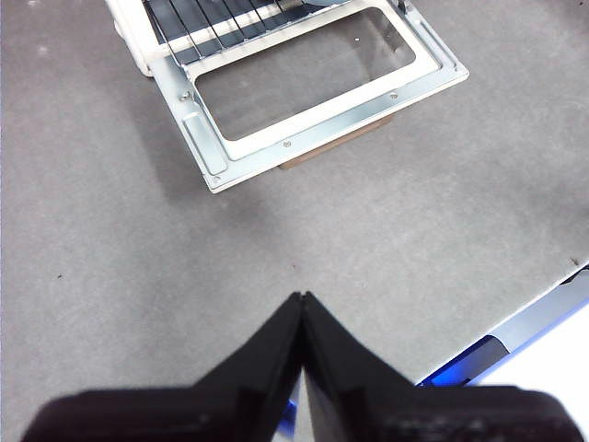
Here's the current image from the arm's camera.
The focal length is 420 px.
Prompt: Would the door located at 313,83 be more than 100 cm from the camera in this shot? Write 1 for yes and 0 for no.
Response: 0

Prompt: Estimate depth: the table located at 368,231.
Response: 42.1 cm

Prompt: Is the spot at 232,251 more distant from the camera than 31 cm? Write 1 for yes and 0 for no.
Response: 1

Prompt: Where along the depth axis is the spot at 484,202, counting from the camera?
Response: 43.6 cm

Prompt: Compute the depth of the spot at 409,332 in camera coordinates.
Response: 38.9 cm

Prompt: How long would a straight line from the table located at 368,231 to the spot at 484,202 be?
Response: 12.7 cm

